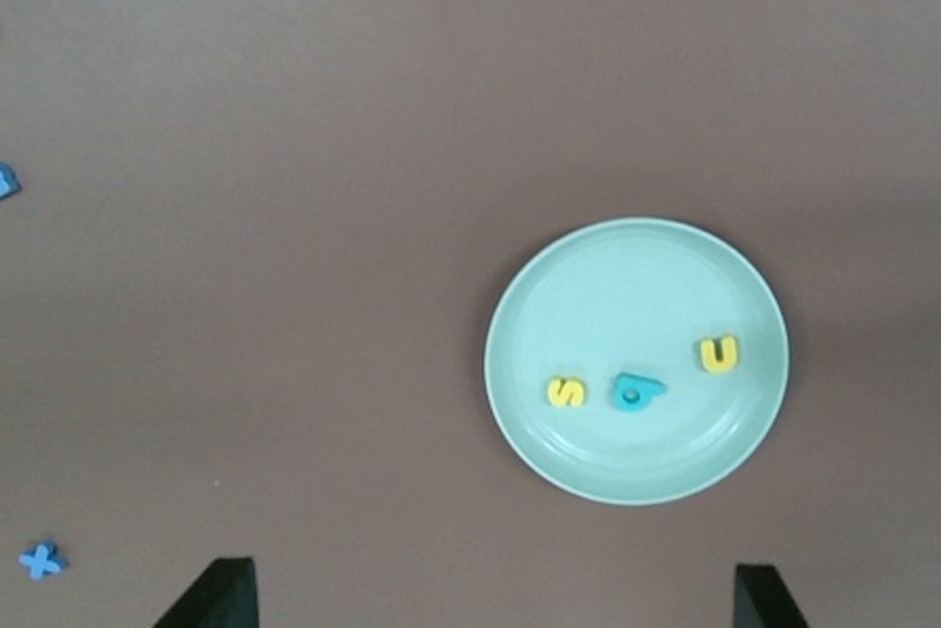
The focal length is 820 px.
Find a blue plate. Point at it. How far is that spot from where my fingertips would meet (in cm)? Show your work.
Where the fingertips would meet: pixel (503, 582), depth ≈ 16.4 cm
Blue plate: pixel (609, 397), depth ≈ 55.9 cm
Forward = object depth - fingertip depth = 55.9 - 16.4 = 39.5 cm
Right of the fingertips ≈ 4.7 cm
Down from the fingertips ≈ 1.6 cm
Total distance = √(forward² + right² + down²) = √(39.5² + 4.7² + 1.6²) = 39.8 cm
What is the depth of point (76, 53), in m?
0.506
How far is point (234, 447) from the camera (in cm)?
57.6
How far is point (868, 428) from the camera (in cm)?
56.7
